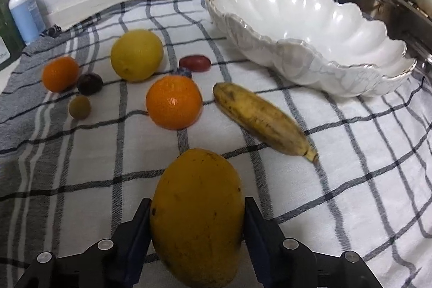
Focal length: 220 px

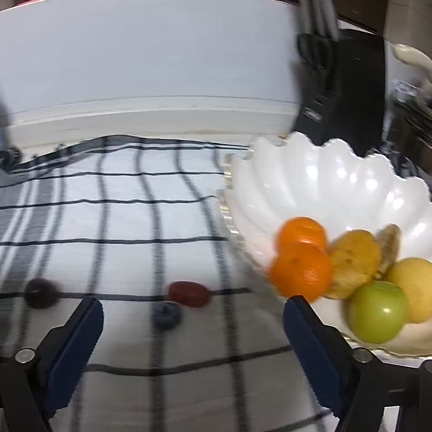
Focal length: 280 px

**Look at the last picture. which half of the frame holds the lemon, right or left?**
Right.

